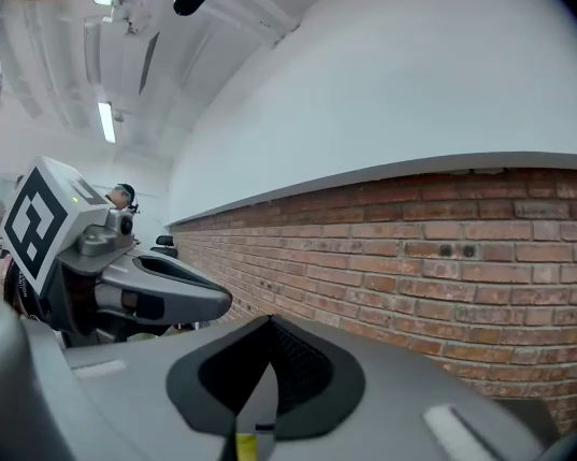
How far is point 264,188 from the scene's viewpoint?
718 millimetres

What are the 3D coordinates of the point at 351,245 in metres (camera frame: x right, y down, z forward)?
(0.227, 0.053, 0.563)

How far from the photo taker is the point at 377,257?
1.639ft

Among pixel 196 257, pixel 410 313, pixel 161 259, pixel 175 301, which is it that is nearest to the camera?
pixel 175 301

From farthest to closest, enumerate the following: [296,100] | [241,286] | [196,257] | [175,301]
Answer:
[196,257]
[241,286]
[296,100]
[175,301]

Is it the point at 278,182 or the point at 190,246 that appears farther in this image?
the point at 190,246

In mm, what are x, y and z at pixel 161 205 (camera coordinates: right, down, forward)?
(-2852, -590, 3027)

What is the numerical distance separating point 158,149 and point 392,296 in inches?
167.33

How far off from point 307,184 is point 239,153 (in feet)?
1.970

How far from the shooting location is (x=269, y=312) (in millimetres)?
783

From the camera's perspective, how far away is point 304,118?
23.45 inches

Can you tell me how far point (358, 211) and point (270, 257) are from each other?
488mm

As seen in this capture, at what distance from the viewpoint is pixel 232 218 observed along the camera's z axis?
3.763 feet

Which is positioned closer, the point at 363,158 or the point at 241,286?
the point at 363,158

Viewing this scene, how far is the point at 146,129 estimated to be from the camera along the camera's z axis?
6.520ft

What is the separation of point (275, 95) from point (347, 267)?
946 mm

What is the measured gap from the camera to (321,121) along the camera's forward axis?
536mm

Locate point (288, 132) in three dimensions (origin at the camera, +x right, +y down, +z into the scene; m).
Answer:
(0.006, -0.427, 0.651)

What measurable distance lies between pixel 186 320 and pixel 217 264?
49.94 inches

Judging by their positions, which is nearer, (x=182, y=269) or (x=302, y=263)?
(x=182, y=269)

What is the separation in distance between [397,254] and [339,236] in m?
0.212

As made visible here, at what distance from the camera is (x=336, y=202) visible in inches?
24.43

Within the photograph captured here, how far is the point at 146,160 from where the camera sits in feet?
9.086
